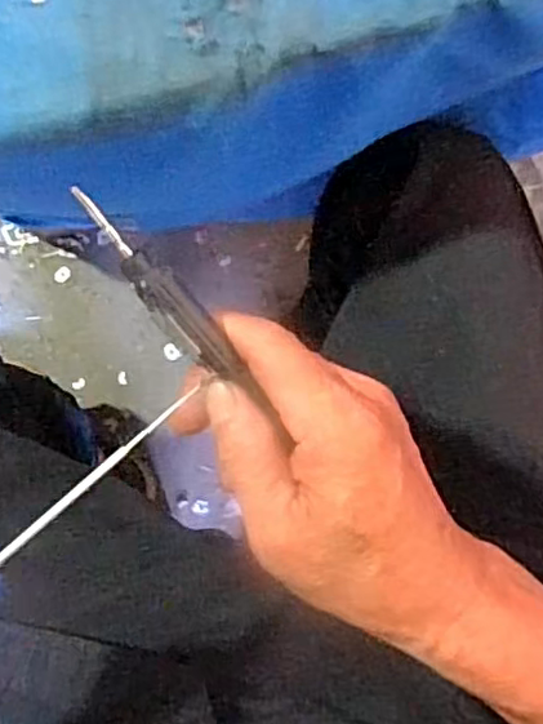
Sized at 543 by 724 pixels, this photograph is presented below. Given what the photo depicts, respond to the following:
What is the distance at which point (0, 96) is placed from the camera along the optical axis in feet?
1.033

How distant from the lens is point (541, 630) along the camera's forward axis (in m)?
0.301

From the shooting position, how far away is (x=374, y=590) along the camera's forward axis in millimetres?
289

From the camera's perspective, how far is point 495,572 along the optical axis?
31.3 centimetres

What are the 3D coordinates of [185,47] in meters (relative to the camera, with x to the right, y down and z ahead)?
(-0.037, -0.135, 0.323)

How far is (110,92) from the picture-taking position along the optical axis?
1.055 feet

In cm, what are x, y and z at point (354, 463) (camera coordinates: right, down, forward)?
(2.8, 3.5, 28.0)

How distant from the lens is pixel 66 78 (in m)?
0.319

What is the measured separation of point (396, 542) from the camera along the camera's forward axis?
0.933 feet

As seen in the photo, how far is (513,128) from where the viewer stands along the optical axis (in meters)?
0.578

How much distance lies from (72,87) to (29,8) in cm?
4.0

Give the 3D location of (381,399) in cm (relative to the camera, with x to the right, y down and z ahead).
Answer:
(4.0, 1.3, 29.7)

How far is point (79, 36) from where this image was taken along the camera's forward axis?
0.319 m
